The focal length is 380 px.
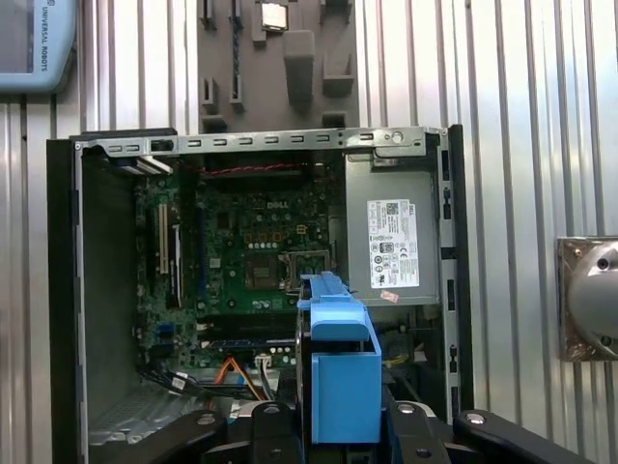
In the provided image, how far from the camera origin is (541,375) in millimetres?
494

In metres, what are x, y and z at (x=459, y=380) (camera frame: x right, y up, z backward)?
(0.130, -0.123, -0.326)

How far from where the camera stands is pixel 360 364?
111 mm

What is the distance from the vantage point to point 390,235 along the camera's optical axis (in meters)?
0.340

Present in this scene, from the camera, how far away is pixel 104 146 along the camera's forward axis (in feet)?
1.072

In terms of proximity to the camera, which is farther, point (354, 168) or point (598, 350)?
point (598, 350)

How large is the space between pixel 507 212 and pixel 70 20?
607mm

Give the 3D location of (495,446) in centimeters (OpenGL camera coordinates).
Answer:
(5.0, -5.5, -9.9)

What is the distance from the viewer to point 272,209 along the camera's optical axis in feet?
1.579

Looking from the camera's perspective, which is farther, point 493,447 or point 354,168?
point 354,168

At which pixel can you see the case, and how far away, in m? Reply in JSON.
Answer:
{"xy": [262, 142], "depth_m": 0.327}

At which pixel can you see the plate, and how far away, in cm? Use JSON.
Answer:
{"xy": [300, 68], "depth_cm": 38.3}

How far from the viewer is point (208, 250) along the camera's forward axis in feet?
1.579

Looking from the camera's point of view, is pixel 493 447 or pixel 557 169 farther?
pixel 557 169

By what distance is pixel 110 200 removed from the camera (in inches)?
16.46

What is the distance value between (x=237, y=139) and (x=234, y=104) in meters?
0.176

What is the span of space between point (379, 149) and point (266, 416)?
0.265 metres

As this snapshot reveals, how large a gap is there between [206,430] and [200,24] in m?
0.530

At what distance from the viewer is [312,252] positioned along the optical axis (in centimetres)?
47.1

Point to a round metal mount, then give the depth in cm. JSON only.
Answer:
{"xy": [589, 301], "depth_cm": 45.9}
